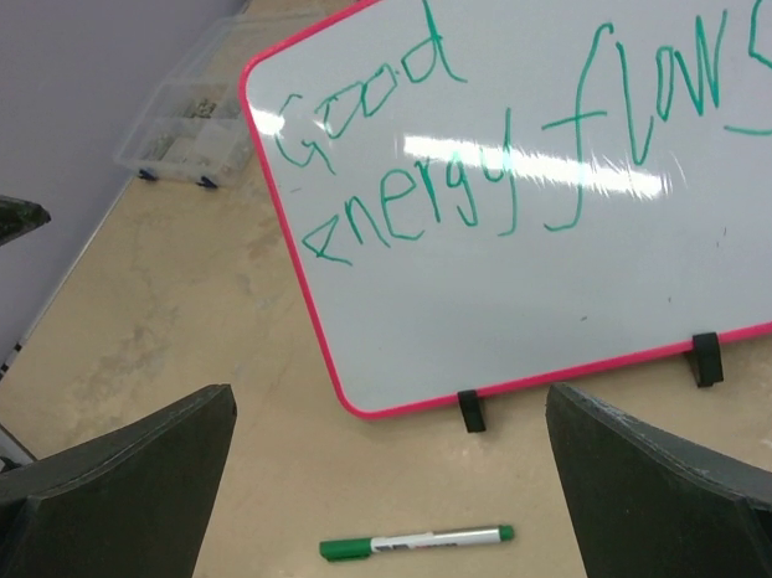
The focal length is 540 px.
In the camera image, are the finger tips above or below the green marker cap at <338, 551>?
above

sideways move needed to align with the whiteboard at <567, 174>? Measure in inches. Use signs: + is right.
4.4

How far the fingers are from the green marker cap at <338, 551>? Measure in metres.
0.285

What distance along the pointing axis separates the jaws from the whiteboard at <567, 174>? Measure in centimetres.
20.6

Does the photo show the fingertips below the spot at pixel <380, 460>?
no

